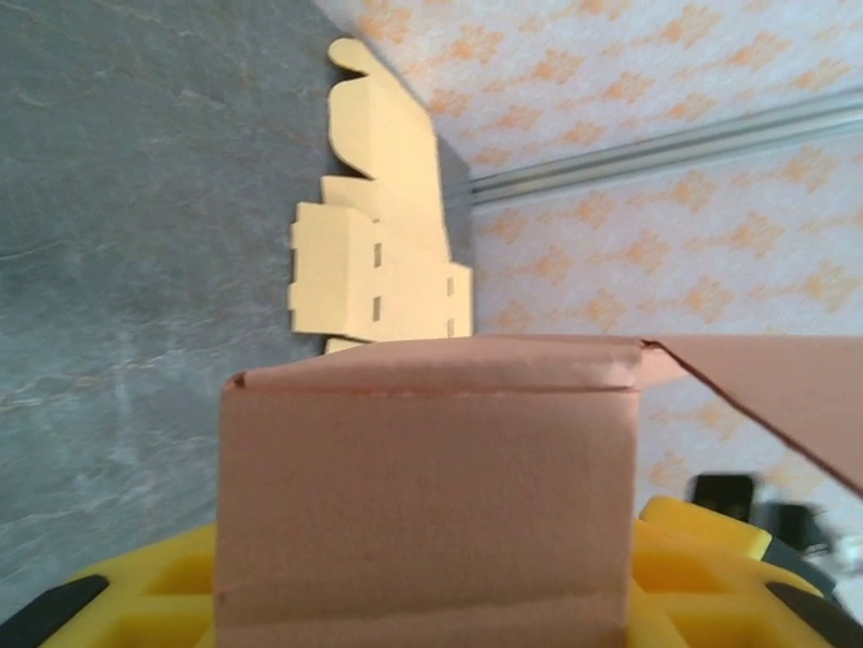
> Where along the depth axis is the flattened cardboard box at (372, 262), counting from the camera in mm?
around 436 millimeters
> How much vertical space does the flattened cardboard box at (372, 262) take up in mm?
around 34 millimeters
